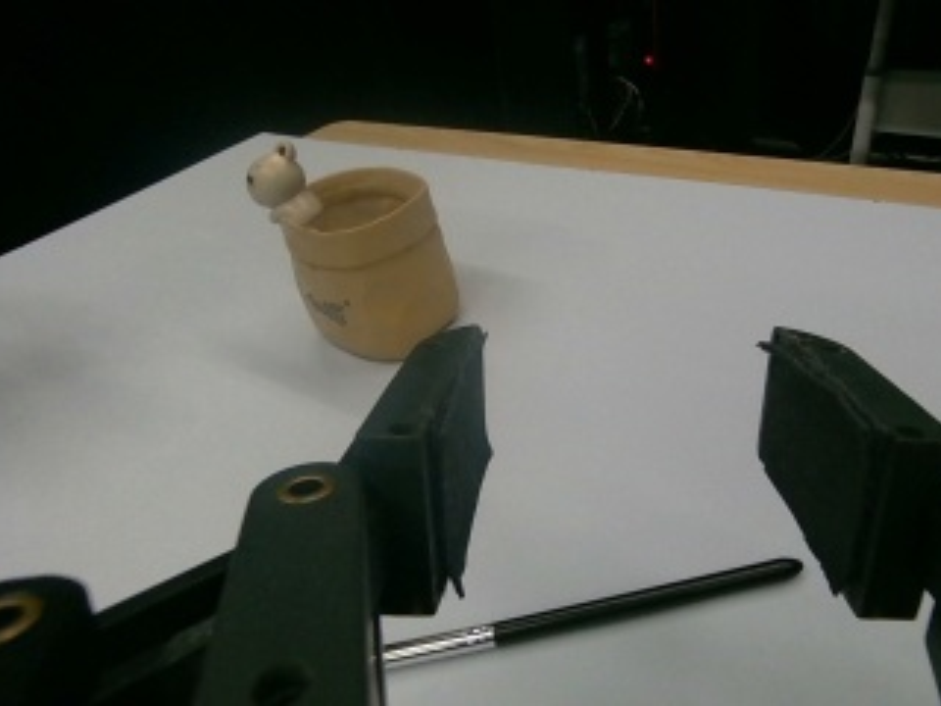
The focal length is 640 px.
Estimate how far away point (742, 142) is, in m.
1.71
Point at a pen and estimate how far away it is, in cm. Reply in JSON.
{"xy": [610, 610], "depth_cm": 20.5}
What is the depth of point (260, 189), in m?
0.29
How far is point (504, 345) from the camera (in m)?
0.33
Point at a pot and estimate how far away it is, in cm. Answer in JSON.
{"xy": [374, 266], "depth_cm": 29.5}
